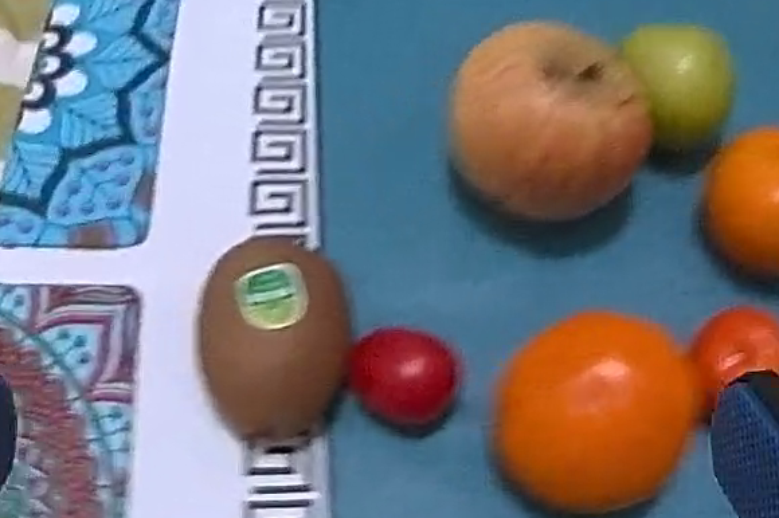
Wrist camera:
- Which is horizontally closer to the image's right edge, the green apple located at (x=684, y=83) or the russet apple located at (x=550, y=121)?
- the green apple
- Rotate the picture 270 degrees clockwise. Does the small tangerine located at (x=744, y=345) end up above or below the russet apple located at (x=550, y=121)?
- above
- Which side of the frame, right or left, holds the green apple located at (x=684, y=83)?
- right
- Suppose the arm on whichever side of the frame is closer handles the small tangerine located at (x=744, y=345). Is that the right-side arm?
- yes
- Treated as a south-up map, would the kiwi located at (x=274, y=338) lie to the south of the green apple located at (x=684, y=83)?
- no
